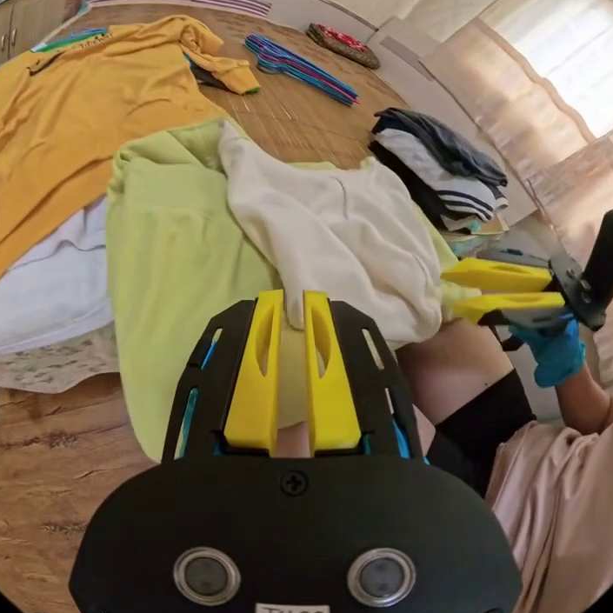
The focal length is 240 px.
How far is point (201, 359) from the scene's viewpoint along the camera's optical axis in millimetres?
83

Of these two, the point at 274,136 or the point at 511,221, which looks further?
the point at 511,221

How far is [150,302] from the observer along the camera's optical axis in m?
0.163

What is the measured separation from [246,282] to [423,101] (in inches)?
77.54

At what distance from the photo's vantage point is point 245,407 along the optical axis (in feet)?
0.231

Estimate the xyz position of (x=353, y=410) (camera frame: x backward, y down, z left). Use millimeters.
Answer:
(-71, 32, -14)

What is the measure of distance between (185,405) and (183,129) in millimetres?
278

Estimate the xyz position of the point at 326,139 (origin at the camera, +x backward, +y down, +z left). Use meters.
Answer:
(-0.442, -0.350, -0.043)

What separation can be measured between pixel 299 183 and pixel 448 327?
0.290 meters

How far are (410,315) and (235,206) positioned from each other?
21.7 cm

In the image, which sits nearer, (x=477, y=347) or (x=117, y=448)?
(x=477, y=347)

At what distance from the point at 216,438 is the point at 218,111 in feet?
1.464

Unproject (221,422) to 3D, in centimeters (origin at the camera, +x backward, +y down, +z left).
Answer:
(-6.5, 3.4, 2.5)

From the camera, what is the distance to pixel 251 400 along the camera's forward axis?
0.072 metres

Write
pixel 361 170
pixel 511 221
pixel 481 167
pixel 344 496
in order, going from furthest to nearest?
pixel 511 221 → pixel 481 167 → pixel 361 170 → pixel 344 496

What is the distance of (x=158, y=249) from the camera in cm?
16.9

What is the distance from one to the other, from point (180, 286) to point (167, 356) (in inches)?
2.20

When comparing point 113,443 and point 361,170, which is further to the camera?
point 113,443

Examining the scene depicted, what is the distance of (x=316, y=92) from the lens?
0.571m

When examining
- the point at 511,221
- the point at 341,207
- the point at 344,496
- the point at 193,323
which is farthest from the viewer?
the point at 511,221

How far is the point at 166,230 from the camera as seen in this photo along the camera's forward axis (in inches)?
6.87

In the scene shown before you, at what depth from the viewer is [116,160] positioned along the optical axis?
0.542ft

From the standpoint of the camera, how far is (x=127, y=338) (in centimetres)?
15.3
